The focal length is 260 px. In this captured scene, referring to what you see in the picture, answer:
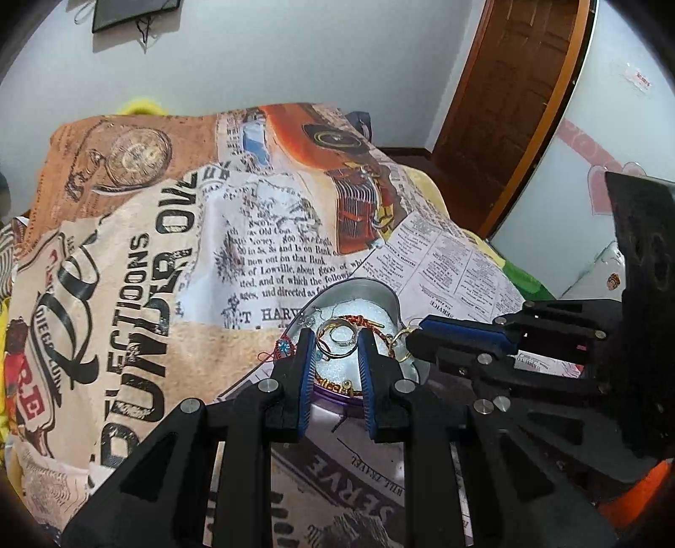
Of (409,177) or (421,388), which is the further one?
(409,177)

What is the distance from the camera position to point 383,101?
4.685 ft

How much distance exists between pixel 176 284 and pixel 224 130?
1.689 feet

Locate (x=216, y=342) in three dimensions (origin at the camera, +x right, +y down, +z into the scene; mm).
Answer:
(-86, 50, 164)

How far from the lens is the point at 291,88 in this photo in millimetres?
1094

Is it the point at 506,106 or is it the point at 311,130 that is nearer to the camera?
the point at 311,130

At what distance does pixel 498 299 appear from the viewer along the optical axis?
9.51 inches

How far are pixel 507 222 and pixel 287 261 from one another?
121.1 cm

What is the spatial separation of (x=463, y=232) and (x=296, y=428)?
340 mm

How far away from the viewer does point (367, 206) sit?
1.038 feet

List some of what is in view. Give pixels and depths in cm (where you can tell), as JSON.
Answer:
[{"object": "blue charm", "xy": [283, 348]}, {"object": "wooden door", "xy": [506, 105], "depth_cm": 120.5}, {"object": "newspaper-print cloth", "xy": [210, 235], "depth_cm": 19.8}, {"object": "heart-shaped purple metal tin", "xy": [371, 290], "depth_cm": 20.0}, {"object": "red-gold bracelet", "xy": [362, 322]}]

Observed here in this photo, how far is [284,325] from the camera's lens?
196 millimetres

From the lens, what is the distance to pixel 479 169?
160.2 centimetres

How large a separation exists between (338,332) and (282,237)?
0.359 feet

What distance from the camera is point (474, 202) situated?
1681 mm

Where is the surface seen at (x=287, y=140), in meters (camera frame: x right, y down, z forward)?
(-0.111, -0.286, 0.506)

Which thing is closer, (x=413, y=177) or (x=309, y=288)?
(x=309, y=288)

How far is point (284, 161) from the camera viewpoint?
44.4cm
